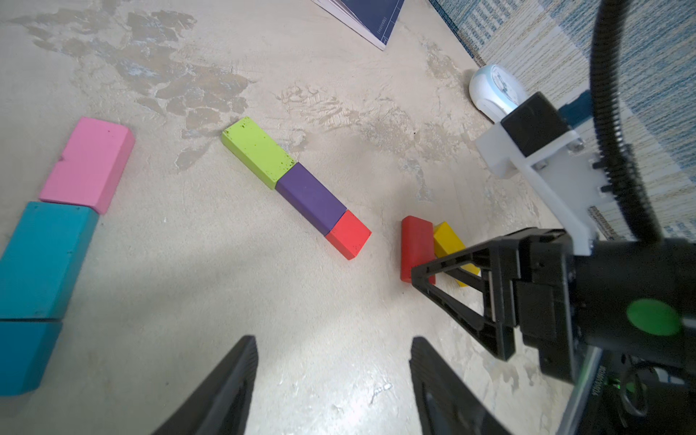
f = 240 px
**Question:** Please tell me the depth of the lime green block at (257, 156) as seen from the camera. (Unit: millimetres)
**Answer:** Depth: 214 mm.

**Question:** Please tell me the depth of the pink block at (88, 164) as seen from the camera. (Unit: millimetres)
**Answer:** Depth: 162 mm.

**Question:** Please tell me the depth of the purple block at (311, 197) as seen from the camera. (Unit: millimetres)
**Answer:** Depth: 217 mm.

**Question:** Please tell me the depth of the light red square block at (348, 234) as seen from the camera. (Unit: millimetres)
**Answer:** Depth: 216 mm.

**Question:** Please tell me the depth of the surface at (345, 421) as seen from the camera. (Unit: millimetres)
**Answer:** Depth: 172 mm.

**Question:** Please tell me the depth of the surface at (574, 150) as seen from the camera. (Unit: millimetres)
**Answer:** Depth: 144 mm.

